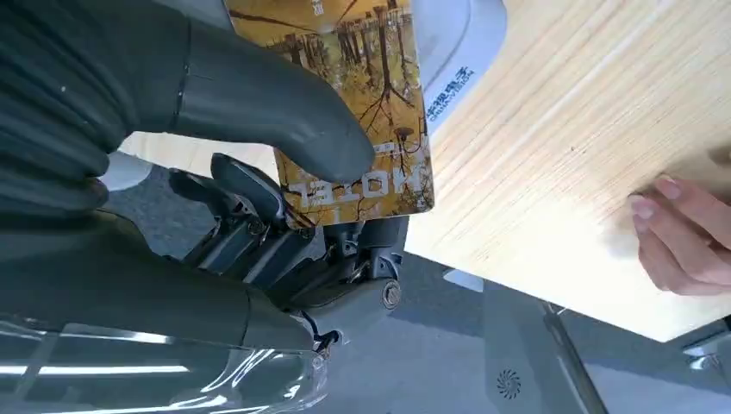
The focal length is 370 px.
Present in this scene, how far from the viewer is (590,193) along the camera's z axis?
0.226 meters

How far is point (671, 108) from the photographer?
18.4cm

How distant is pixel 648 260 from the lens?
0.812 ft

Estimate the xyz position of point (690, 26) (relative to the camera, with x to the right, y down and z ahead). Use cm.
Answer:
(13.4, -7.6, 15.2)

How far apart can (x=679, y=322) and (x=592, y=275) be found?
0.700ft

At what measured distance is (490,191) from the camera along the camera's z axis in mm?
209

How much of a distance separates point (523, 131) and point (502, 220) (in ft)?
0.224

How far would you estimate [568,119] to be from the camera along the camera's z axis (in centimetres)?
17.8

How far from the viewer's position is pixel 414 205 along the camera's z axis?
0.391ft

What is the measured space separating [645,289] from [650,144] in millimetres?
209

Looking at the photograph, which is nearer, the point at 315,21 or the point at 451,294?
the point at 315,21

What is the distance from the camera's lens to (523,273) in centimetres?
28.9

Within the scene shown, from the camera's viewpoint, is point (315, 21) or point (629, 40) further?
point (629, 40)

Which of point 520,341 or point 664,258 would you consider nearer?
point 664,258

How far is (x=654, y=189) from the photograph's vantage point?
233mm

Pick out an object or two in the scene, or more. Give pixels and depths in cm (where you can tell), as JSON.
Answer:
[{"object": "yellow card", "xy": [345, 94]}, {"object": "white sensor", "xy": [462, 52], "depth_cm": 13.5}]

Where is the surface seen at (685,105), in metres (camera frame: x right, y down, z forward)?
(0.160, -0.052, 0.185)

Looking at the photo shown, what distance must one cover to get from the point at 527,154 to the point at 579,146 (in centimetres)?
2.9
